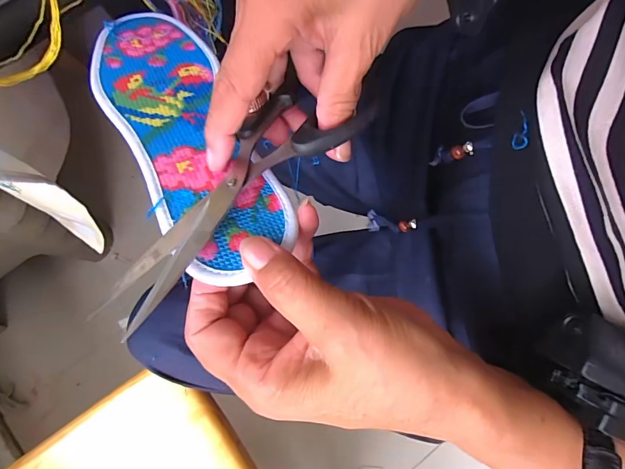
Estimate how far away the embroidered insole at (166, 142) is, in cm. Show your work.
Edge pixels: (115, 20), (250, 282)
Physical size ~ 17.4 cm
Size in the image = sqrt((250 - 115)**2 + (282 - 20)**2) = 295 px
Focal length ~ 390 px
Depth = focal length * physical size / size in the image = 390 * 17.4 / 295 = 23.0 cm
